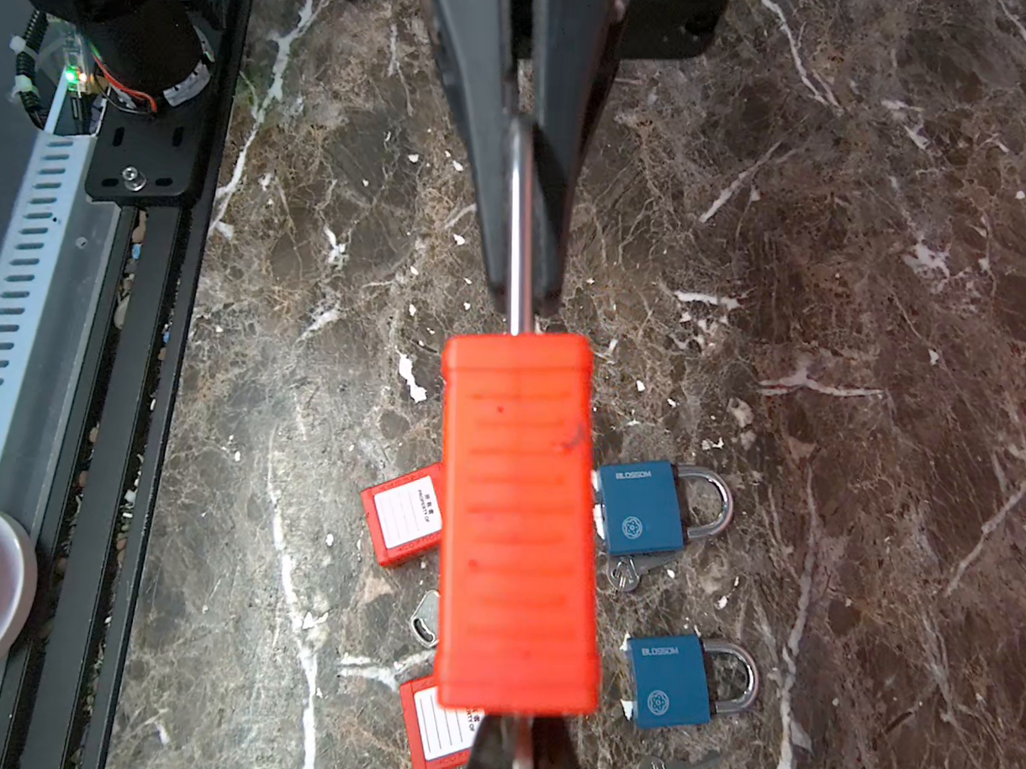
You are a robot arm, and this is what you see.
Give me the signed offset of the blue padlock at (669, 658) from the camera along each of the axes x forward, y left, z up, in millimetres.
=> (275, -75, -110)
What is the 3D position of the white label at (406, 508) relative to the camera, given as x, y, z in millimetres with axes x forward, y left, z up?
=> (293, 55, -45)
